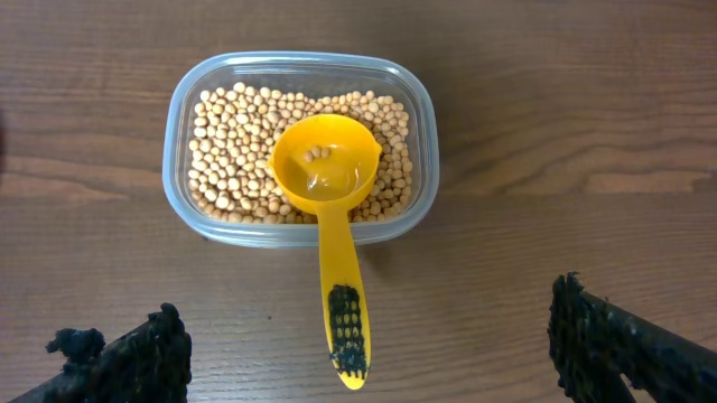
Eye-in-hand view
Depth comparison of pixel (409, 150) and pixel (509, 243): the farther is pixel (509, 243).
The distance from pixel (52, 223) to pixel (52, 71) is 12.4 cm.
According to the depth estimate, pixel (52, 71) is 28.5 cm from the camera.
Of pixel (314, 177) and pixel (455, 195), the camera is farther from pixel (455, 195).
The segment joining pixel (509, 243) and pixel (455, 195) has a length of 5.6 cm.
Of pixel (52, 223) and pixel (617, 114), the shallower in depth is pixel (52, 223).
